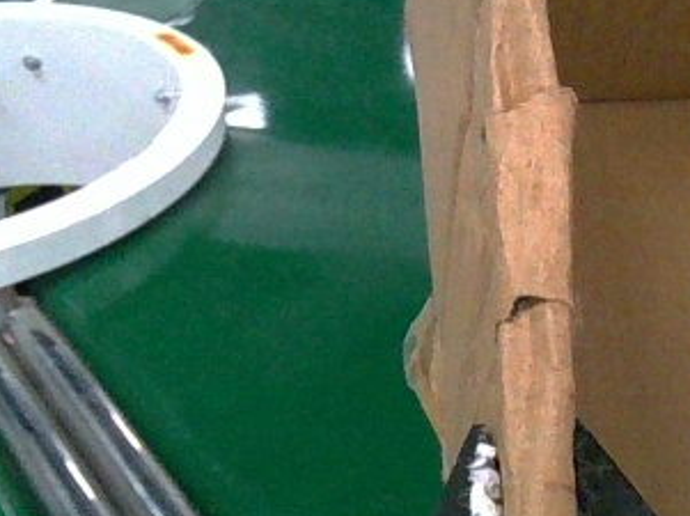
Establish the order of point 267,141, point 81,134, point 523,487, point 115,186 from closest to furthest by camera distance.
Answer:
point 523,487, point 115,186, point 267,141, point 81,134

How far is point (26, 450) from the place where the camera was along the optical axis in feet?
1.912

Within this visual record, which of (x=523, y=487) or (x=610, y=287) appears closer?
(x=523, y=487)

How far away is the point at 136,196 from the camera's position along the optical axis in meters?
0.757

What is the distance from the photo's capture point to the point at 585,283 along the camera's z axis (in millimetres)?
298

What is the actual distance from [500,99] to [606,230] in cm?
22.7

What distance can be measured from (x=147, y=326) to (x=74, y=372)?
0.196ft

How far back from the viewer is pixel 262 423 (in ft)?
1.926

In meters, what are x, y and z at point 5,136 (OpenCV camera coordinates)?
(-0.401, -0.146, 1.155)

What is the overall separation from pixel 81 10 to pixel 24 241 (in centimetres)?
48.1

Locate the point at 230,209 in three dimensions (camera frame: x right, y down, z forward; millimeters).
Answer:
(-95, -41, 798)

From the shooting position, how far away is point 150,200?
0.769 meters

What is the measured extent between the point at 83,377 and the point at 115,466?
0.086m

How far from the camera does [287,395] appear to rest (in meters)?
0.607

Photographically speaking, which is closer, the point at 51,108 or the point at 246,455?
the point at 246,455

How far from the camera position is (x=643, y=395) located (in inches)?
10.85

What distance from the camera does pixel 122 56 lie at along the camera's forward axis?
3.425ft

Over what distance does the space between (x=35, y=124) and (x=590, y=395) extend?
98.8cm

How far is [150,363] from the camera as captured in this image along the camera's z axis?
0.639 meters

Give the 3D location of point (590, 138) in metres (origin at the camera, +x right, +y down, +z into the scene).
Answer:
(0.088, -0.043, 0.326)

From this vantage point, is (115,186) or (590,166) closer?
(590,166)

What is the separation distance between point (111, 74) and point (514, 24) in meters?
1.025

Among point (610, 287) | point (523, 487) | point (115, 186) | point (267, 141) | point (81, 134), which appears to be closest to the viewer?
point (523, 487)
